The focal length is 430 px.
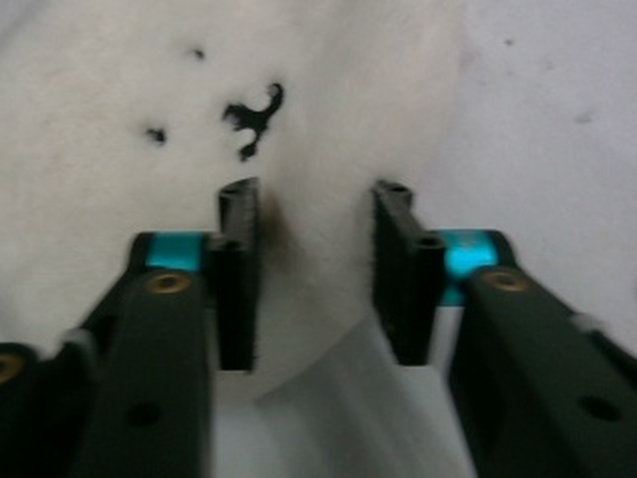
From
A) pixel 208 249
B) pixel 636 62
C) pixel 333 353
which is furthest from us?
pixel 636 62

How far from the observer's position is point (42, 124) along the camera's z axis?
0.438 ft

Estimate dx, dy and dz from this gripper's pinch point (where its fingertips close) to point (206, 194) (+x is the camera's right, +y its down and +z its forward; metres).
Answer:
(-0.030, -0.019, 0.008)

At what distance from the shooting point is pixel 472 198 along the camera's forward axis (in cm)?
11.4

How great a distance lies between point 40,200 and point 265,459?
0.10 meters

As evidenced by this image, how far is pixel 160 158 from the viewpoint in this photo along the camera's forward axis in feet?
0.42

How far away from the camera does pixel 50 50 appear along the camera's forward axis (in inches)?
5.46

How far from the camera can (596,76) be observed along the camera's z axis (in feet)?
0.40

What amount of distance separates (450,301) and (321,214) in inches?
1.41

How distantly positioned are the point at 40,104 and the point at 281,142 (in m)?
0.09

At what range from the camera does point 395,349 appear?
0.286 feet

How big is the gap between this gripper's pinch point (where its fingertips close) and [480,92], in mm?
68

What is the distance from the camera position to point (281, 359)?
0.321 ft

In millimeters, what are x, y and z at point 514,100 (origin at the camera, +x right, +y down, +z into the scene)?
(53, -38, 123)

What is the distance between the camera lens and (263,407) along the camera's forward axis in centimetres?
10.1

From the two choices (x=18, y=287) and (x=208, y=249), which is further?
(x=18, y=287)

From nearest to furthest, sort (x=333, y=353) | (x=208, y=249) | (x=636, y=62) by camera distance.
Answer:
(x=208, y=249) < (x=333, y=353) < (x=636, y=62)

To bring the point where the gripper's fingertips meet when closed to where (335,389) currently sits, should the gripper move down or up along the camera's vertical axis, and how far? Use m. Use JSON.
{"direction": "down", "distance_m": 0.029}

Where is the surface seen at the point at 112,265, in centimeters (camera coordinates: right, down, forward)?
(-5.6, 0.7, 11.3)

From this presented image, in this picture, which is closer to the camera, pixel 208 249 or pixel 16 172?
pixel 208 249

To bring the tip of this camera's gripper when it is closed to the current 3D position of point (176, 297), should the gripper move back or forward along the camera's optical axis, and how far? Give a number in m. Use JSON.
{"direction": "back", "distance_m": 0.046}

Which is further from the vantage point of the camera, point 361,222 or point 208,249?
point 361,222

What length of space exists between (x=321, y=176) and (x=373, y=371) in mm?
47

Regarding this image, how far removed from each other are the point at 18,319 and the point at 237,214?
0.07 m

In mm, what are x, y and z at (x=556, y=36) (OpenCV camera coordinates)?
(67, -57, 128)

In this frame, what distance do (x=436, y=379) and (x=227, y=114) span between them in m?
0.09

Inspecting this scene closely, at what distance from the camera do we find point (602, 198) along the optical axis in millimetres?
108
